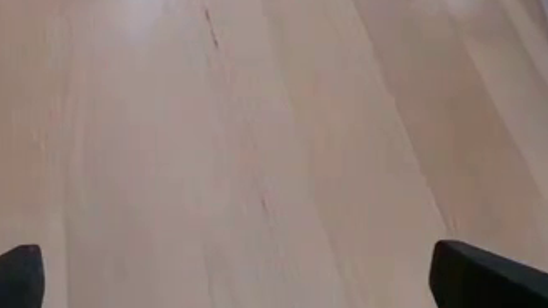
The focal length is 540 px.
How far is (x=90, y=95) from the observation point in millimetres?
208

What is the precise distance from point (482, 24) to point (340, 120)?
0.351ft

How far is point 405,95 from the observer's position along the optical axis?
9.90 inches

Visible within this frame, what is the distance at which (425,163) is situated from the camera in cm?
23.2

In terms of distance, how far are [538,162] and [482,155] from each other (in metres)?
0.025

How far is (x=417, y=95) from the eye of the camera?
0.253 meters

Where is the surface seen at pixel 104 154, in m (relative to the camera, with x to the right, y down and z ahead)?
(-0.063, 0.000, 0.195)

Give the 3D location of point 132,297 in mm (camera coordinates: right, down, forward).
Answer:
(-46, 46, 168)

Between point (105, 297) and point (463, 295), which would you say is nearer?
point (463, 295)

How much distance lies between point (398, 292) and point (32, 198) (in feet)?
0.431

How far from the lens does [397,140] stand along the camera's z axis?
0.771 feet

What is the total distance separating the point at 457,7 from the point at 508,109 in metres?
0.065

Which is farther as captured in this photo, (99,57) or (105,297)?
(99,57)

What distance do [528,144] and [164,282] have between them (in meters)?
0.170

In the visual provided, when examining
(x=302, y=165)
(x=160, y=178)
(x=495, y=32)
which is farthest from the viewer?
(x=495, y=32)

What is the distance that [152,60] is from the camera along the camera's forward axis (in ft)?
0.742

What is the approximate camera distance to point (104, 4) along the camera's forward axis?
23.8cm

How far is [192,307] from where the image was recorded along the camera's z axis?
172 mm

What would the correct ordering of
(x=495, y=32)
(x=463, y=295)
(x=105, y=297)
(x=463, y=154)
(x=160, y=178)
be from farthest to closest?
(x=495, y=32) → (x=463, y=154) → (x=160, y=178) → (x=105, y=297) → (x=463, y=295)

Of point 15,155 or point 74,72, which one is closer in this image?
point 15,155

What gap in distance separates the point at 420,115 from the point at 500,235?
5.8cm

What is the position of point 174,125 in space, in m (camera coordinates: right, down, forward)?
(-0.040, -0.011, 0.210)

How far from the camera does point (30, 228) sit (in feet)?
0.561
